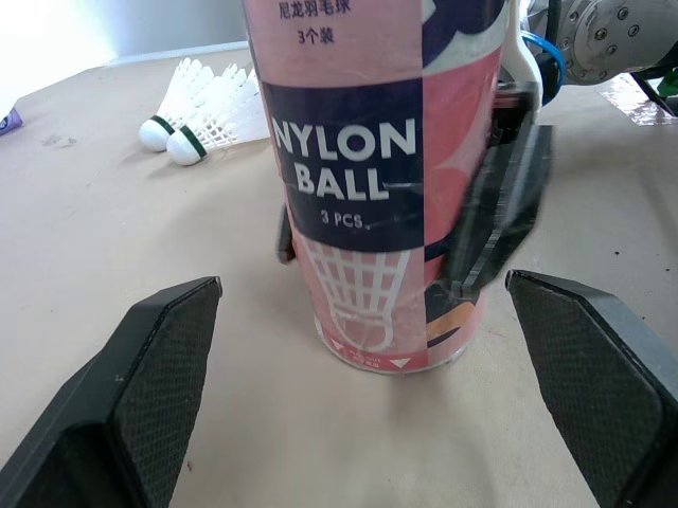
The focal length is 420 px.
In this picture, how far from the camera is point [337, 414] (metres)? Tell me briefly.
Approximately 0.124 meters.
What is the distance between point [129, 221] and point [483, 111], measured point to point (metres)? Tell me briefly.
Straight line: 0.211 meters.
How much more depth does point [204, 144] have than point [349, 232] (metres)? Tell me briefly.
Around 0.191 meters deeper.
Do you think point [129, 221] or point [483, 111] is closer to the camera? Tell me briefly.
Looks like point [483, 111].
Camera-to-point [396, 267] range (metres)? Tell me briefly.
About 0.105 meters from the camera.
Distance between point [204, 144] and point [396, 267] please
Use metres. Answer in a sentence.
It comes to 0.232 meters.
